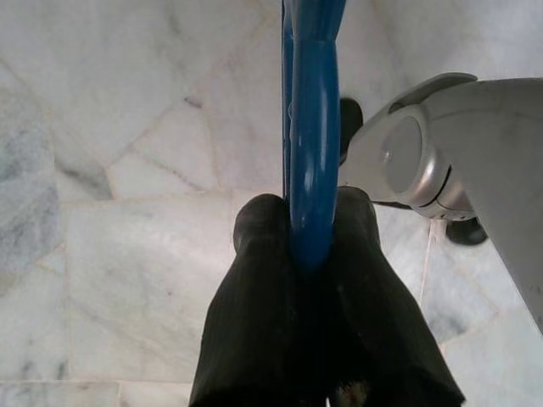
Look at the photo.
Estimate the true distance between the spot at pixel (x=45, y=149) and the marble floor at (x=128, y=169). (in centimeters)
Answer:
The spot at pixel (x=45, y=149) and the marble floor at (x=128, y=169) are 15.8cm apart.
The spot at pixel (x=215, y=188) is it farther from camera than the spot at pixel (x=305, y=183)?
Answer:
yes
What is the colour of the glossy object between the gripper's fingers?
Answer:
The glossy object between the gripper's fingers is blue.
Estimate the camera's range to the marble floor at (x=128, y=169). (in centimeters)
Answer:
The estimated depth of the marble floor at (x=128, y=169) from the camera is 60.9cm.
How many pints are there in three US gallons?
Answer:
There are 24 US pints in three US gallons.
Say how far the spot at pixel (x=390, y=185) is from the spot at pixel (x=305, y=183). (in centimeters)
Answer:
A straight line from the spot at pixel (x=390, y=185) to the spot at pixel (x=305, y=183) would be 23.6cm long.
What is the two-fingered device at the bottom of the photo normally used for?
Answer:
Grasping and holding objects
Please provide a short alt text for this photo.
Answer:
A black gripper holds a glossy blue object above a marble floor, with a grey machine part to the right.
